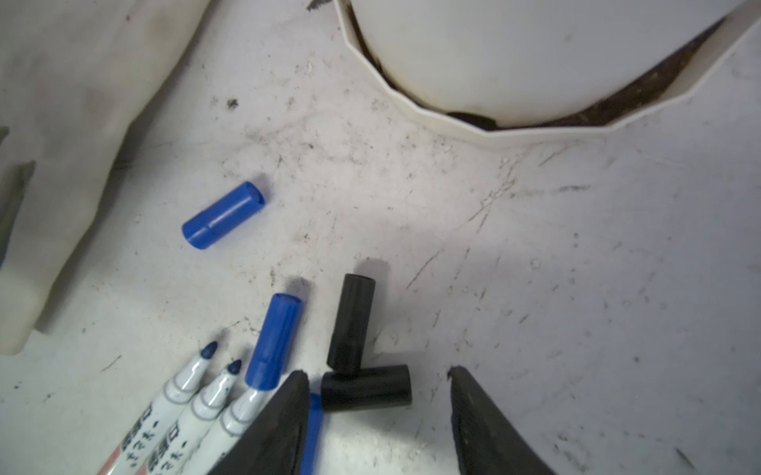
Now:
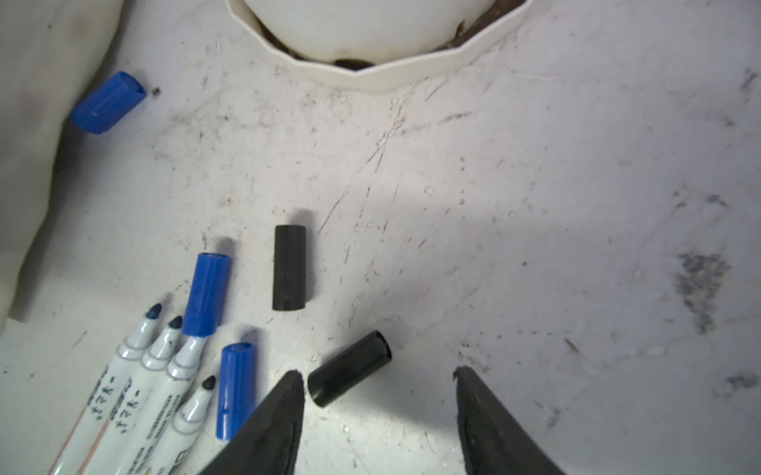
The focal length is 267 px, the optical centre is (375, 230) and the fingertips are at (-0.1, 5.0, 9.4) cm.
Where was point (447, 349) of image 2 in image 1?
[542, 439]
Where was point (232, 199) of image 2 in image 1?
[309, 236]
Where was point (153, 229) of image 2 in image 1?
[213, 254]
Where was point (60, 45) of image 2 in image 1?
[138, 40]
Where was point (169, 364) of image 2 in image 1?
[224, 414]
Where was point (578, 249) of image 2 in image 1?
[697, 352]
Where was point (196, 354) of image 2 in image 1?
[255, 407]
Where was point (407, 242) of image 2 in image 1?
[507, 315]
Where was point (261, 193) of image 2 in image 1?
[344, 235]
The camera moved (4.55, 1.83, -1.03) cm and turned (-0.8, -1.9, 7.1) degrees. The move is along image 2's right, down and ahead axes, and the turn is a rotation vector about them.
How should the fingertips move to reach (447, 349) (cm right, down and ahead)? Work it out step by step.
In image 1: (542, 439)
Lens distortion: small
Corrected for the turn = (542, 439) rotated by (0.8, 1.9, -7.1) degrees = (578, 415)
Shift in x = 578 − 447 = 131 px
Pixels from centre = 578 − 375 = 203 px
Depth = (focal length × move right − pixels from centre × move ahead) / shift = (267 × 4.55 − 203 × (-1.03)) / 131 = (1214.85 − (-209.09)) / 131 = 1423.94 / 131 = 10.9 cm
Right of the camera ≈ 2.9 cm
Down from the camera ≈ 4.5 cm
From the fingertips = (right, down, depth) − fingertips = (2.9, 4.5, 10.9) − (-0.1, 5.0, 9.4) = (3.0, -0.5, 1.5) cm
Is that point where the fingertips would close? maybe
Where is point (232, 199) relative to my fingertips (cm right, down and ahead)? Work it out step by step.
In image 1: (309, 236)
Lens distortion: small
Corrected for the turn = (309, 236) rotated by (0.8, 1.9, -7.1) degrees = (319, 240)
Shift in x = 319 − 232 = 87 px
Pixels from centre = 319 − 375 = -56 px
Depth = (focal length × move right − pixels from centre × move ahead) / shift = (267 × 4.55 − (-56) × (-1.03)) / 87 = (1214.85 − 57.68) / 87 = 1157.17 / 87 = 13.3 cm
Right of the camera = (x − centre x) × depth / focal length = (232 − 375) × 13.3 / 267 = -7.1 cm
Down from the camera = (y − centre y) × depth / focal length = (199 − 230) × 13.3 / 267 = -1.5 cm
From the fingertips = (right, down, depth) − fingertips = (-7.1, -1.5, 13.3) − (-0.1, 5.0, 9.4) = (-7.0, -6.5, 3.9) cm
Is that point where the fingertips would close? no
